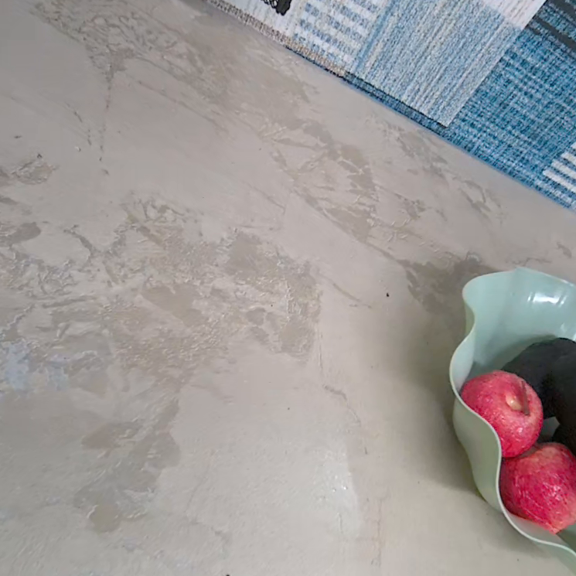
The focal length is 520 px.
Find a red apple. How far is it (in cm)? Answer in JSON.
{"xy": [499, 395], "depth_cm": 34.1}
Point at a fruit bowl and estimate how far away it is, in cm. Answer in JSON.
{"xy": [526, 305], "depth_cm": 41.4}
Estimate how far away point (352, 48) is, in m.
0.52
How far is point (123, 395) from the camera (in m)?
0.28
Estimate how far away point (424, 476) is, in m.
0.35
